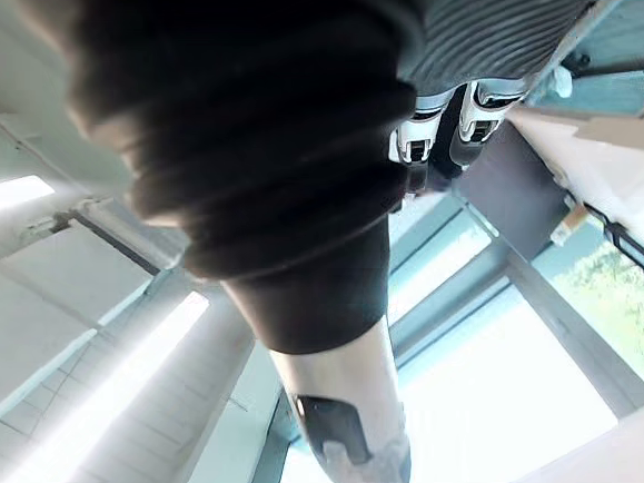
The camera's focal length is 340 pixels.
[request] Work out which of the point at x=67, y=45 and the point at x=346, y=403 is closer to the camera.
[reply] The point at x=67, y=45.
[request] Estimate how far from the lens the point at x=349, y=16 is.
[reply] Approx. 4.8 cm.
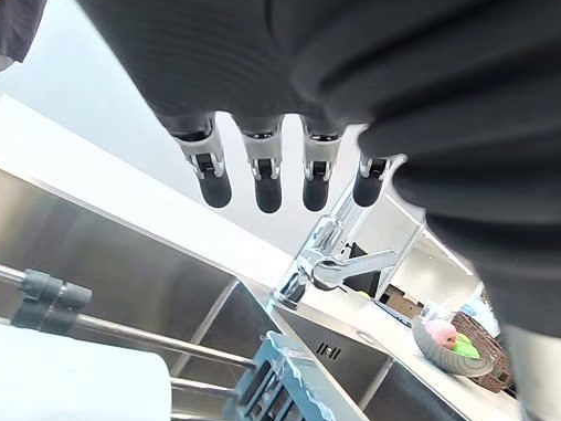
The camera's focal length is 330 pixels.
[request] Work out which of the point at x=77, y=288 and the point at x=114, y=228 is closer to the camera.
[reply] The point at x=77, y=288.
[request] Estimate how far from the lens the point at x=224, y=77 is.
[reply] Approx. 7.0 cm.
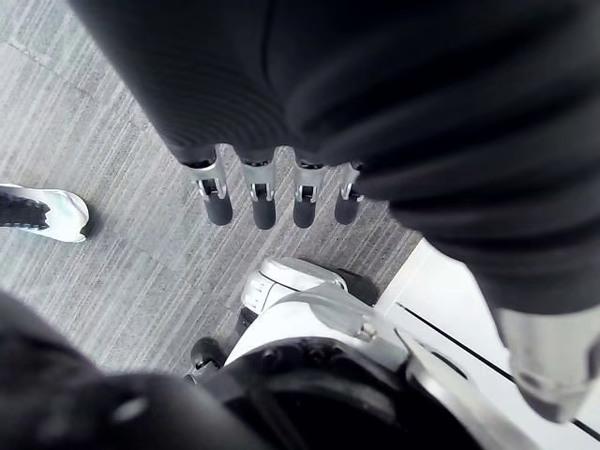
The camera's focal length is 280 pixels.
[request] Work out which of the point at x=321, y=222 and the point at x=164, y=105 is closer to the camera.
[reply] The point at x=164, y=105.
[request] Estimate how far from the lens the point at x=64, y=192 is.
[reply] Approx. 60.9 cm.
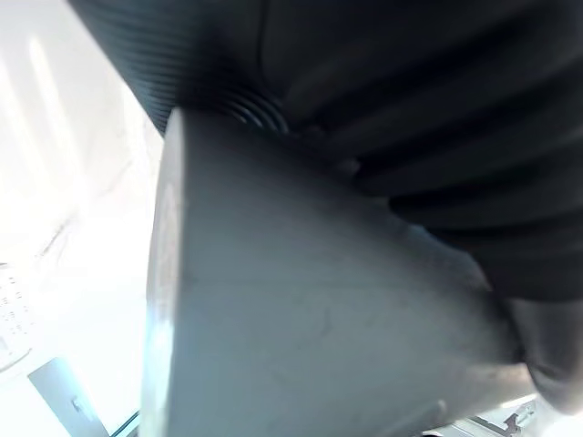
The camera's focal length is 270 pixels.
[request] Estimate how far from the lens the point at x=544, y=335 is.
[reply] Approx. 7.1 cm.
